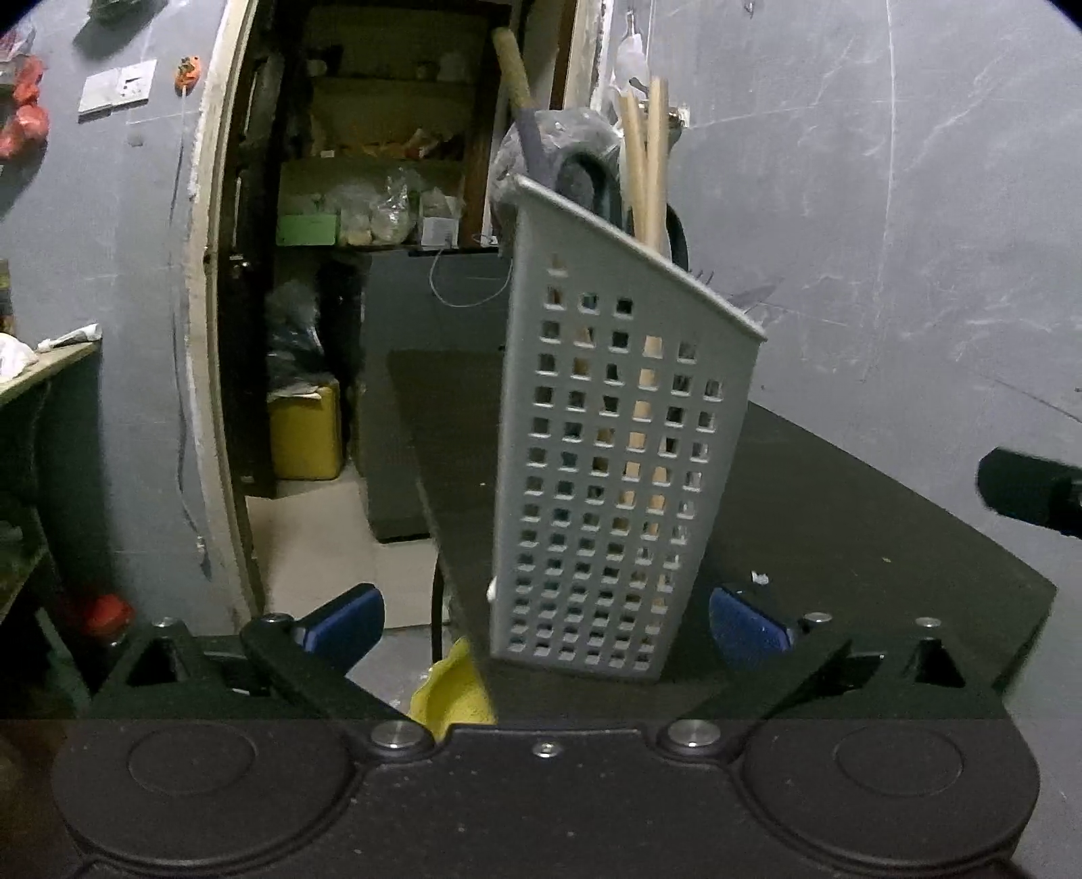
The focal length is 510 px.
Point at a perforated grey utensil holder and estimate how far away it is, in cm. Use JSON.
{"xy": [629, 364], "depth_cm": 14.4}
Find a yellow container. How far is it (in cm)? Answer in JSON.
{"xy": [306, 429], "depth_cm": 170.4}
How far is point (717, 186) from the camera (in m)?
0.709
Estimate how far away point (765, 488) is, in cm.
40.1
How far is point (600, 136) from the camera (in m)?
0.720
